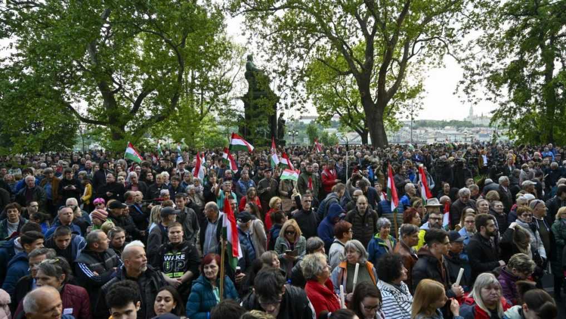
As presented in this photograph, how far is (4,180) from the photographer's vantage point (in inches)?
480

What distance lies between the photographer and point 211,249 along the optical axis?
709cm

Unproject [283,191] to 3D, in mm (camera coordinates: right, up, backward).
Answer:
(0, -755, -11125)

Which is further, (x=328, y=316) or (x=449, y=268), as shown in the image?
(x=449, y=268)

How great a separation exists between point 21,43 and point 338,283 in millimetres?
22291

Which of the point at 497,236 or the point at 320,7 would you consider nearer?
the point at 497,236

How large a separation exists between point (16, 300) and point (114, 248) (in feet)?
4.16

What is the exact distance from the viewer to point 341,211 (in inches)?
315

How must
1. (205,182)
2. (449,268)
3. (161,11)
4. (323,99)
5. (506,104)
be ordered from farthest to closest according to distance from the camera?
(323,99) > (506,104) > (161,11) > (205,182) > (449,268)

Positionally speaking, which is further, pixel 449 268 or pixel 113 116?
pixel 113 116

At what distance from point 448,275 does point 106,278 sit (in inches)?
152

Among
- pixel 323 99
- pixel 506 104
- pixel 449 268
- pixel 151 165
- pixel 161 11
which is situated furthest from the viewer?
pixel 323 99

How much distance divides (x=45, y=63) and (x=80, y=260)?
60.7ft

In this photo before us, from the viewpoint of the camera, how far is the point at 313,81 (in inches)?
1494

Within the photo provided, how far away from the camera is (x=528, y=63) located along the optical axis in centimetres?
2597

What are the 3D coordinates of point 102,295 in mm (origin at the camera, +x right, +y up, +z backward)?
(-1817, -1370, -4695)

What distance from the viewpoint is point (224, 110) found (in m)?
28.4

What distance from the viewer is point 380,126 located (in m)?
30.9

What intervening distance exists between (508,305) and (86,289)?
4497 millimetres

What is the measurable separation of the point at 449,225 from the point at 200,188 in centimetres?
550

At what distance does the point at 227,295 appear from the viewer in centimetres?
502

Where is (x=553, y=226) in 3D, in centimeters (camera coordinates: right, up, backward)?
(429, -106, -741)

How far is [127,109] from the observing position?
24594 millimetres
